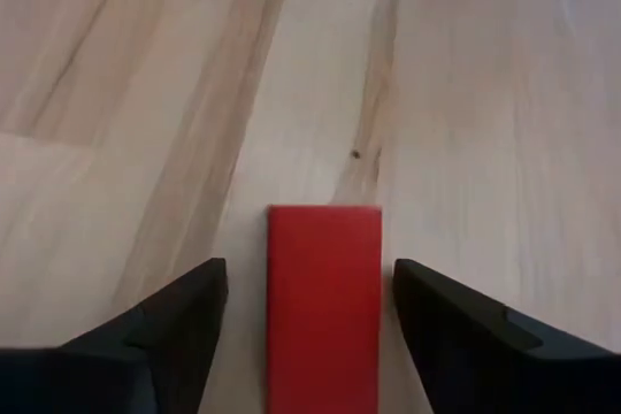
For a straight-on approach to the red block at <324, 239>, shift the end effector 0.1 inches to the right and 0.6 inches up.
